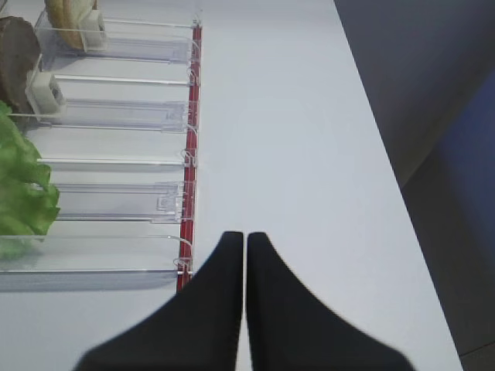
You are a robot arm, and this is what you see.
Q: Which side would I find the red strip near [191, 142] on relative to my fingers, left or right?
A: left
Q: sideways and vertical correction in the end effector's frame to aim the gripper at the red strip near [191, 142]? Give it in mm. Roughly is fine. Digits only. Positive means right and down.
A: -56, 42
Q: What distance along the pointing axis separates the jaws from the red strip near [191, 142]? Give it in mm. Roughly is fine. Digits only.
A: 258
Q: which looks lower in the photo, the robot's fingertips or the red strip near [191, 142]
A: the robot's fingertips
